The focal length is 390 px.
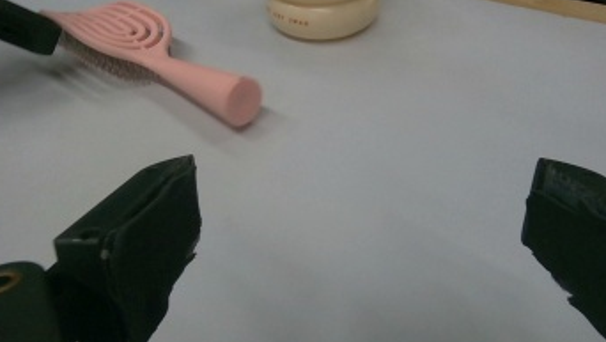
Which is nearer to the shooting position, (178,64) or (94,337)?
(94,337)

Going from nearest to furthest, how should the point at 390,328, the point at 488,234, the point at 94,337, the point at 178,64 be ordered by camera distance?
1. the point at 94,337
2. the point at 390,328
3. the point at 488,234
4. the point at 178,64

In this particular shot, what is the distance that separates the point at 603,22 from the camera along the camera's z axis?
1.192ft

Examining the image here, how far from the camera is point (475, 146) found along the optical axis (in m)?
0.23

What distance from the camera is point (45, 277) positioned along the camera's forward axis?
63 millimetres

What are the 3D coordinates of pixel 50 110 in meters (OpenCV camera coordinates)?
(-0.182, -0.044, 0.283)

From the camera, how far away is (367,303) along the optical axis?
167mm

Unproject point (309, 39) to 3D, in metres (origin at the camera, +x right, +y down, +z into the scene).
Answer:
(0.006, -0.112, 0.324)

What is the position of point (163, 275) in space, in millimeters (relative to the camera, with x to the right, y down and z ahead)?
(-27, 20, 77)

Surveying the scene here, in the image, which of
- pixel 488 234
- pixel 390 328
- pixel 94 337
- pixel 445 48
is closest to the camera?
pixel 94 337

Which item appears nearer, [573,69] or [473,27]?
[573,69]

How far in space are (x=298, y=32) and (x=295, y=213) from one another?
0.18 m

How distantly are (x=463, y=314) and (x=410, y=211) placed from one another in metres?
0.06

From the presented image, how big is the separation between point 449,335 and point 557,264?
9.0 cm

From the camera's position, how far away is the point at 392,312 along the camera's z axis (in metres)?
0.16

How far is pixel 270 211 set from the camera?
0.674 feet

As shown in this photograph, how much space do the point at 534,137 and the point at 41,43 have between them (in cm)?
34.0

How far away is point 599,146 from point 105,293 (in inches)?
10.31

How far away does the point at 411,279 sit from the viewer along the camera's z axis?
0.567 feet

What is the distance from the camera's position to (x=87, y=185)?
22.9 centimetres

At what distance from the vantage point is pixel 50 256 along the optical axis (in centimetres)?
19.7

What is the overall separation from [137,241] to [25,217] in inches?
7.54

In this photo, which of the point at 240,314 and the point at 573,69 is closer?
the point at 240,314
